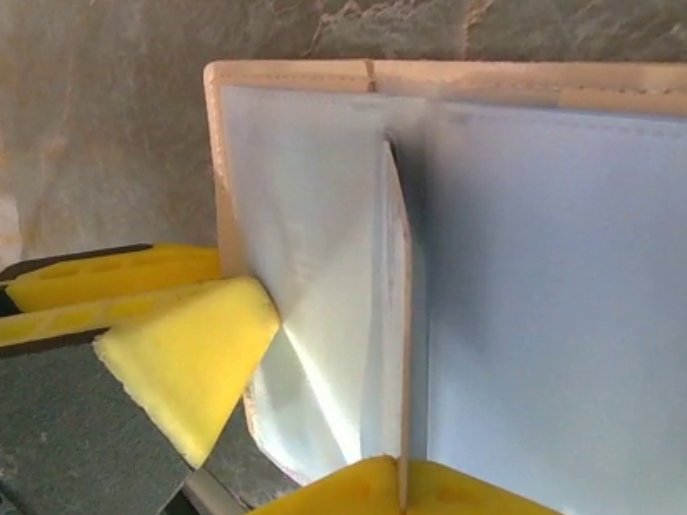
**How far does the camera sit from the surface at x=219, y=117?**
166 mm

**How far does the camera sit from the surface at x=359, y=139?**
121 mm

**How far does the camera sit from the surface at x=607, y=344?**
84 mm

